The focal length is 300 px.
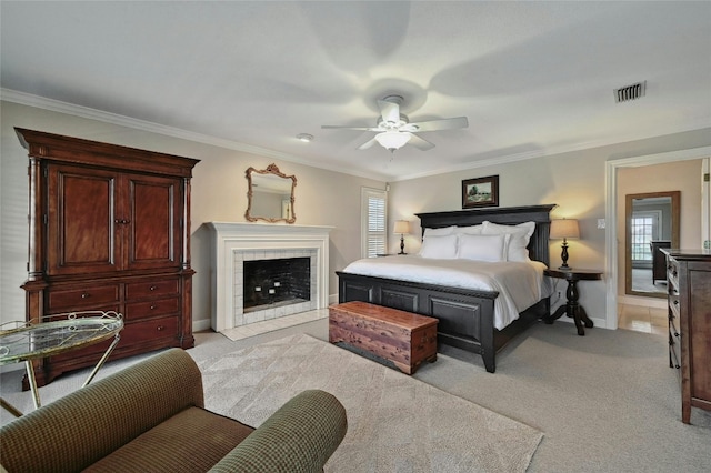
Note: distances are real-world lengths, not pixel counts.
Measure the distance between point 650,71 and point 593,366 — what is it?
2521mm

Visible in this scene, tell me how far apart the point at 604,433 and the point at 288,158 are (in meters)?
4.58

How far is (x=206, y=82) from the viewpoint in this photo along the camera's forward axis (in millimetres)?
2545

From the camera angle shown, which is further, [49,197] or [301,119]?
[301,119]

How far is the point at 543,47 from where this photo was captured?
2.03 m

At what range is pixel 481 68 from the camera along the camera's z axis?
7.50ft

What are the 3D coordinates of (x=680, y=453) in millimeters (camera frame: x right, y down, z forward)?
(1805, 1206, 1668)

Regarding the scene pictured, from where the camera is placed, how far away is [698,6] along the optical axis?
1664mm

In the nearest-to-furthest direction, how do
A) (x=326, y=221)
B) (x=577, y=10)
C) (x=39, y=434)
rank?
(x=39, y=434), (x=577, y=10), (x=326, y=221)

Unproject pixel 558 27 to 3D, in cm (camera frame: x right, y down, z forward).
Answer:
(124, -129, 184)

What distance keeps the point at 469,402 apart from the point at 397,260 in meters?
1.99

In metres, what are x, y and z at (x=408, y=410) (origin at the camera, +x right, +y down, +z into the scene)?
(0.36, 1.20, 2.07)

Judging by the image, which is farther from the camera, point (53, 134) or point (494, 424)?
point (53, 134)

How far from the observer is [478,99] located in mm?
2805

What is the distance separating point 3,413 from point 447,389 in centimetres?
315

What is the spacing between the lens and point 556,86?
254cm

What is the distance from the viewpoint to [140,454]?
3.35 feet

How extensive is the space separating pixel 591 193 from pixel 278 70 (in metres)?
4.24

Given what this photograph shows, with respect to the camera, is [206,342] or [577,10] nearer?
[577,10]

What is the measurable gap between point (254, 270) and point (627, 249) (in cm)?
658

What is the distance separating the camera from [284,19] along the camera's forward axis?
5.91 ft

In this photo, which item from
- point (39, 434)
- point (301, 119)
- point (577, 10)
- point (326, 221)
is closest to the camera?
point (39, 434)

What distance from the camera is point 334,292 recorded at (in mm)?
5469
